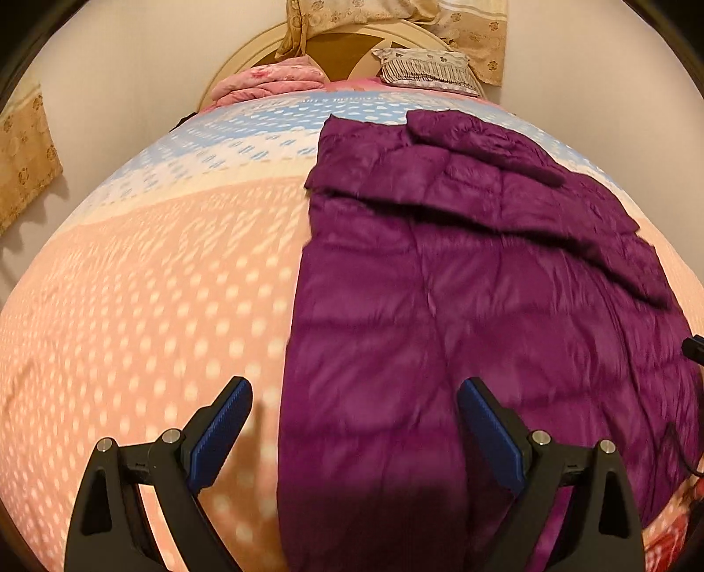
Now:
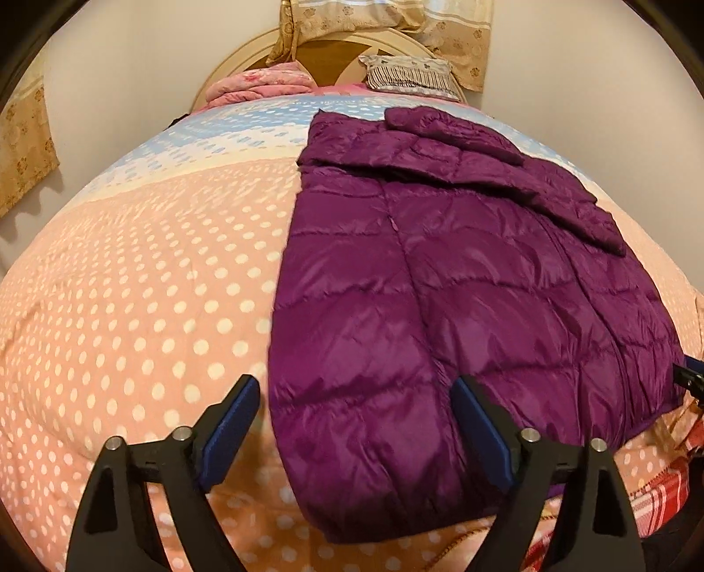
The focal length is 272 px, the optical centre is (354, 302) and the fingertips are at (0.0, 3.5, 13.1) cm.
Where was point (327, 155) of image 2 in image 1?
[342, 183]
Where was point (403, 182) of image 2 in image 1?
[439, 225]
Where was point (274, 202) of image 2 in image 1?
[276, 251]
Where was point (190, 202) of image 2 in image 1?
[179, 242]
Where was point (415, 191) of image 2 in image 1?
[455, 242]
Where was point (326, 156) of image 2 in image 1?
[341, 184]
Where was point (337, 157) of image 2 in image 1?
[354, 187]
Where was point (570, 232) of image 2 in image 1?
[621, 287]
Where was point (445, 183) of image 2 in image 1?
[492, 229]
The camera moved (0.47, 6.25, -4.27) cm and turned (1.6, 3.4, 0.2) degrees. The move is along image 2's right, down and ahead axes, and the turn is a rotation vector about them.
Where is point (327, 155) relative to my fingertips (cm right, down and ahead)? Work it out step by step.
Same point in image 1: (342, 183)
Lens distortion: too large to triangulate
Depth by eye ≈ 24.3 cm
Right of the camera ≈ -2.7 cm
Down from the camera ≈ -14.7 cm
From the fingertips = (right, down, depth) - fingertips = (-2.7, -14.7, 24.3) - (0.0, 3.5, 13.1) = (-2.7, -18.2, 11.2) cm
Between the fingers? no
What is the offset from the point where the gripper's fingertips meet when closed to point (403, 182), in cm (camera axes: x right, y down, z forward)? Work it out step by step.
Same point in image 1: (439, 225)
Lens distortion: too large to triangulate
Depth by eye ≈ 23.6 cm
Right of the camera ≈ 4.6 cm
Down from the camera ≈ -11.4 cm
From the fingertips = (right, down, depth) - fingertips = (4.6, -11.4, 23.6) - (0.0, 3.5, 13.1) = (4.6, -14.9, 10.5) cm
Between the fingers? no
